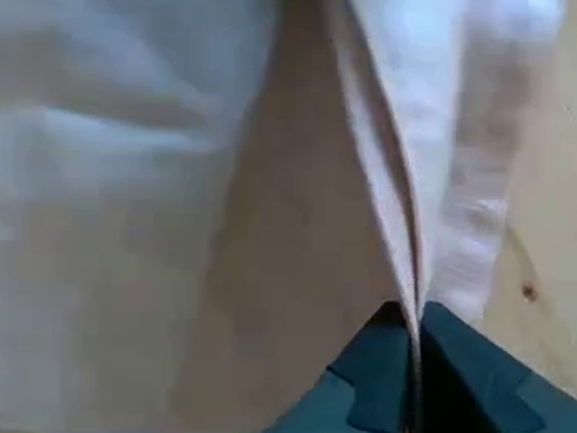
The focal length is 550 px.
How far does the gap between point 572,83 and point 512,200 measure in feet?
0.14

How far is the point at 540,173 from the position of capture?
16.1cm

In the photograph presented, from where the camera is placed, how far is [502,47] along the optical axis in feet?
0.55

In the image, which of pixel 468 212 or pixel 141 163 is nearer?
pixel 468 212

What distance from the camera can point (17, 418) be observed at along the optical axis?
18.1 cm

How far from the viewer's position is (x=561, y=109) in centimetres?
16.2

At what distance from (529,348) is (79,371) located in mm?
139

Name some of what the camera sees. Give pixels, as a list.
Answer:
- napkin (410,292)

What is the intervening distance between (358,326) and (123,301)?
7.5 centimetres

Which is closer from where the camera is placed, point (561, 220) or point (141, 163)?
point (561, 220)

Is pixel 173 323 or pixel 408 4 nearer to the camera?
pixel 408 4

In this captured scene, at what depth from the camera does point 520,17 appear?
0.548 feet

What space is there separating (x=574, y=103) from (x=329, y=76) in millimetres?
78

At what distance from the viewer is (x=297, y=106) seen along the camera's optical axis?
179 mm

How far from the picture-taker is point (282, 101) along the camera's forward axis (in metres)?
0.18

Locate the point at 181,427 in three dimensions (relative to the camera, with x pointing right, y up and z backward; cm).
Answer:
(-3.2, -6.4, -17.0)

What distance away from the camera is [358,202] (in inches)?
6.71

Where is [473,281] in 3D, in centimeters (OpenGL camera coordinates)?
(5.6, -1.9, -15.8)
